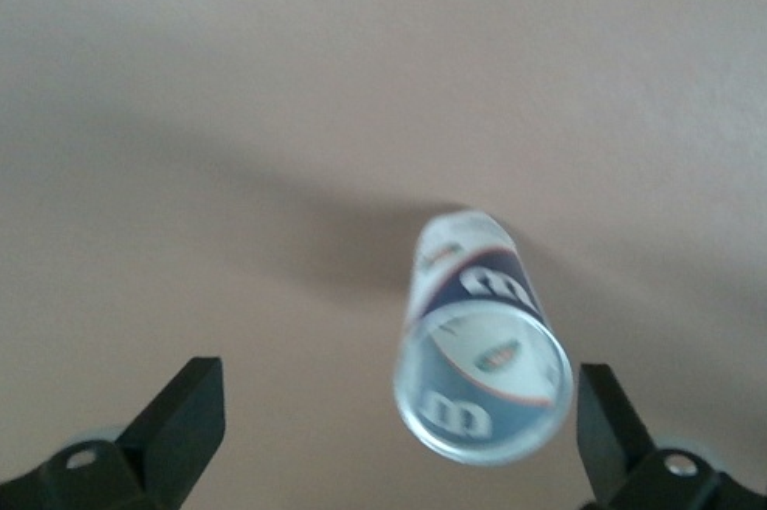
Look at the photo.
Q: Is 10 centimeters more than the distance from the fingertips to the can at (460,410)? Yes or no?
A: no
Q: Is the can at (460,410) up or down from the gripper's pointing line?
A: down
